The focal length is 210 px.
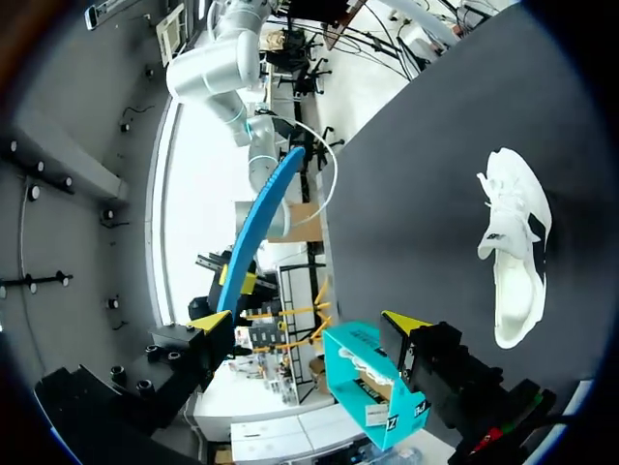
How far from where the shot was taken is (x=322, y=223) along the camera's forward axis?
102.6 cm

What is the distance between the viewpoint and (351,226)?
2.473ft

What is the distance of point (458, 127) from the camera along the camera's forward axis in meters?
0.28

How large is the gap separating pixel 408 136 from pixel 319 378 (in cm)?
345.8

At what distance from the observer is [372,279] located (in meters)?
0.64

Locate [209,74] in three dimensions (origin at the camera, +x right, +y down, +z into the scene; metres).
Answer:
(-0.173, -0.287, 0.241)

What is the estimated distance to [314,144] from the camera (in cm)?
244.9

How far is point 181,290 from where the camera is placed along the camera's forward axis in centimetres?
272.9

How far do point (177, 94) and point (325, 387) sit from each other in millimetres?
3788

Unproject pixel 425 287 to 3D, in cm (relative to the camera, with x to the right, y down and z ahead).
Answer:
(28.4, 12.0, 42.7)

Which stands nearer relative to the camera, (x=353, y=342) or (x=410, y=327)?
(x=410, y=327)

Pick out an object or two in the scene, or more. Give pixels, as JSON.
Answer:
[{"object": "shoe", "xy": [512, 256]}, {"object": "shoebox", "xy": [373, 387]}]

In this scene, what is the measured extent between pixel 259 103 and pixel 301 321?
4.01 meters

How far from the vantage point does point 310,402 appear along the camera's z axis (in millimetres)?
2572

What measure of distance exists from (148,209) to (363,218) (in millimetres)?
3050

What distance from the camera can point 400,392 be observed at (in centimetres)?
31.0

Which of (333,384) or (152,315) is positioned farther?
(152,315)
